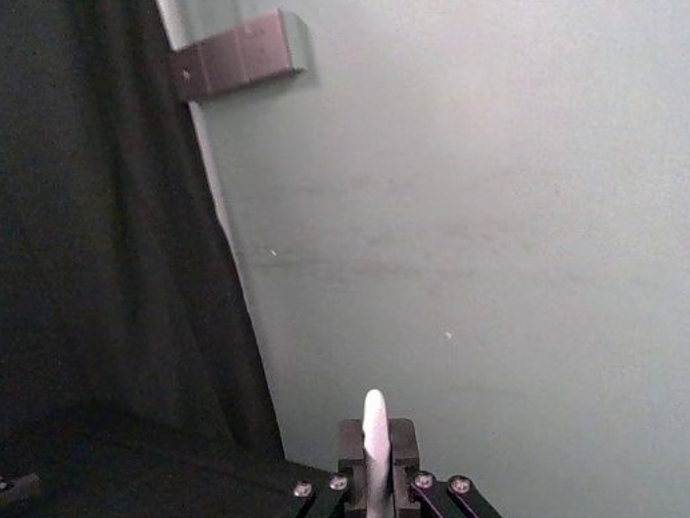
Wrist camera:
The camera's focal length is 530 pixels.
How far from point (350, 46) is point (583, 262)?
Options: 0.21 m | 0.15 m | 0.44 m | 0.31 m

0.44 m

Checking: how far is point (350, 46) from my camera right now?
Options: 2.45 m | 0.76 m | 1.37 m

0.76 m

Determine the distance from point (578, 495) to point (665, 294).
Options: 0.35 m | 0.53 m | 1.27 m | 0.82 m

0.35 m

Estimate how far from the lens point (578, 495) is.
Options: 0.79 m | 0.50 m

0.79 m

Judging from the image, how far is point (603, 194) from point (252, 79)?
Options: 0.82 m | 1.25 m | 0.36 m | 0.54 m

0.54 m

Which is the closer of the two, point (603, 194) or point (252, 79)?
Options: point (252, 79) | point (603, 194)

point (603, 194)

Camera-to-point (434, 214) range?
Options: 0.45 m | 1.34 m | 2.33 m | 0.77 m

0.77 m

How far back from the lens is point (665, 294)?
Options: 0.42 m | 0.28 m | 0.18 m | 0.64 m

0.64 m

